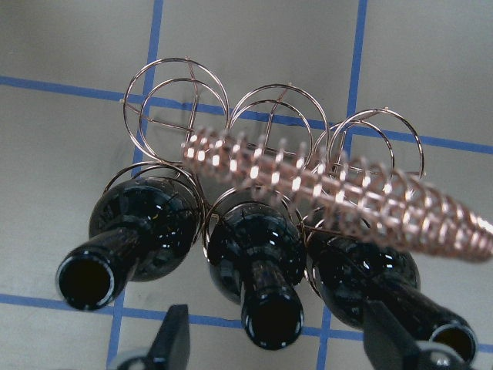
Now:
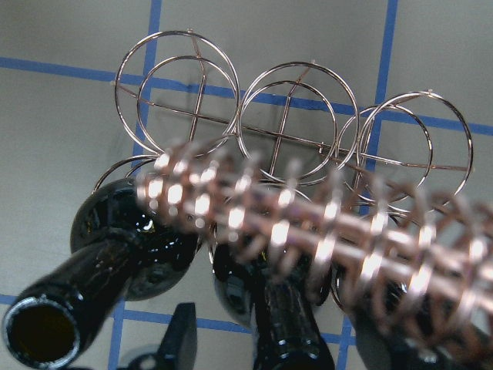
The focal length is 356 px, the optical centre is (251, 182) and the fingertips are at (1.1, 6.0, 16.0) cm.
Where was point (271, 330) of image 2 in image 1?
[254, 284]
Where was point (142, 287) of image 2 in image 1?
[147, 269]
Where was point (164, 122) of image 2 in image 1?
[161, 136]
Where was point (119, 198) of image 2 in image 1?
[128, 195]
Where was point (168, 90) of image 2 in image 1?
[164, 108]
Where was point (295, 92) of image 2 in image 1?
[276, 110]
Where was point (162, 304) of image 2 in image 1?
[157, 302]
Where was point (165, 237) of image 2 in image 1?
[168, 227]
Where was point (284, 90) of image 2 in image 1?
[267, 108]
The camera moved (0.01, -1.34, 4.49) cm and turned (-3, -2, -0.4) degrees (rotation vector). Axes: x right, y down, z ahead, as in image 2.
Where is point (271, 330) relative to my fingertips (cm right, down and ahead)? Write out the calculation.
In image 1: (254, 284)
Lens distortion: small
Without the rotation = (254, 284) rotated by (3, 2, 0.4) degrees = (266, 264)
Disparity in y = 264 − 330 = -66 px
Pixels from centre = 264 − 182 = 82 px
Depth = (focal length × move down − pixels from centre × move ahead) ÷ disparity = (356 × (-1.34) − 82 × 4.49) ÷ (-66) = (-477.04 − 368.18) ÷ (-66) = -845.22 ÷ (-66) = 12.8 cm
Right of the camera = (x − centre x) × depth ÷ focal length = (271 − 251) × 12.8 ÷ 356 = 0.7 cm
Down from the camera = (y − centre y) × depth ÷ focal length = (330 − 182) × 12.8 ÷ 356 = 5.3 cm
From the fingertips = (right, down, depth) − fingertips = (0.7, 5.3, 12.8) − (1.1, 6.0, 16.0) = (-0.4, -0.7, -3.2) cm
Between the fingers? maybe
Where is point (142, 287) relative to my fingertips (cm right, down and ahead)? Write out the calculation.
In image 1: (147, 269)
Lens distortion: small
Without the rotation = (147, 269) rotated by (3, 2, 0.4) degrees = (161, 248)
Disparity in y = 248 − 287 = -39 px
Pixels from centre = 248 − 182 = 66 px
Depth = (focal length × move down − pixels from centre × move ahead) ÷ disparity = (356 × (-1.34) − 66 × 4.49) ÷ (-39) = (-477.04 − 296.34) ÷ (-39) = -773.38 ÷ (-39) = 19.8 cm
Right of the camera = (x − centre x) × depth ÷ focal length = (142 − 251) × 19.8 ÷ 356 = -6.1 cm
Down from the camera = (y − centre y) × depth ÷ focal length = (287 − 182) × 19.8 ÷ 356 = 5.8 cm
From the fingertips = (right, down, depth) − fingertips = (-6.1, 5.8, 19.8) − (1.1, 6.0, 16.0) = (-7.2, -0.2, 3.8) cm
Between the fingers? no
